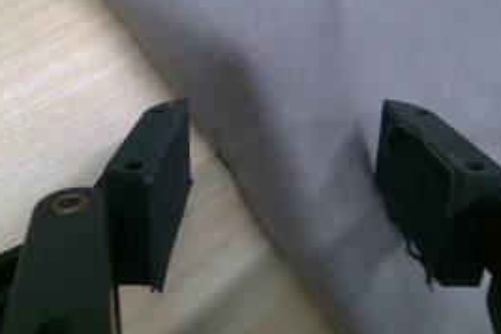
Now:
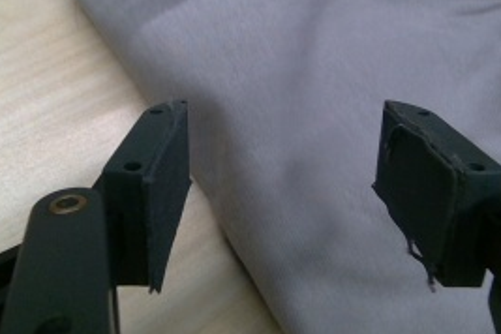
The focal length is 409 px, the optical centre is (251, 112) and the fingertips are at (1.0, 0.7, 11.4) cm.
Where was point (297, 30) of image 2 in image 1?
out of view
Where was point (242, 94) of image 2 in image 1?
[271, 43]
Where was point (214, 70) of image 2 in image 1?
[234, 16]
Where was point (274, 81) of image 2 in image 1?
[306, 27]
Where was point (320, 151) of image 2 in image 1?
[358, 109]
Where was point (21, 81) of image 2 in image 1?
[2, 60]
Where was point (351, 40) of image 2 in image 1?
out of view
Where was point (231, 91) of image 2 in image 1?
[257, 39]
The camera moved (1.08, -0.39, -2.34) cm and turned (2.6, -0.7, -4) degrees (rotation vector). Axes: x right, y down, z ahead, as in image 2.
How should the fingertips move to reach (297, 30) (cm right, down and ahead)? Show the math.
Same point in image 1: out of view, so can't triangulate
Depth ≈ 16.7 cm
Right of the camera = (x − centre x) × depth / focal length = (297 − 251) × 16.7 / 409 = 1.9 cm
Down from the camera = (y − centre y) × depth / focal length = (30 − 112) × 16.7 / 409 = -3.3 cm
Offset = (right, down, depth) − fingertips = (1.9, -3.3, 16.7) − (1.0, 0.7, 11.4) = (0.9, -4.0, 5.3) cm
Between the fingers? no
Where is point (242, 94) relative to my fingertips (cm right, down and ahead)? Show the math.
Same point in image 1: (271, 43)
Lens distortion: small
Without the rotation = (271, 43) rotated by (-2.6, 0.7, 4) degrees = (280, 64)
Shift in x = 280 − 242 = 38 px
Pixels from centre = 280 − 251 = 29 px
Depth = (focal length × move right − pixels from centre × move ahead) / shift = (409 × 1.08 − 29 × (-2.34)) / 38 = (441.72 − (-67.86)) / 38 = 509.58 / 38 = 13.4 cm
Right of the camera = (x − centre x) × depth / focal length = (242 − 251) × 13.4 / 409 = -0.3 cm
Down from the camera = (y − centre y) × depth / focal length = (94 − 112) × 13.4 / 409 = -0.6 cm
Offset = (right, down, depth) − fingertips = (-0.3, -0.6, 13.4) − (1.0, 0.7, 11.4) = (-1.3, -1.3, 2.0) cm
Between the fingers? no
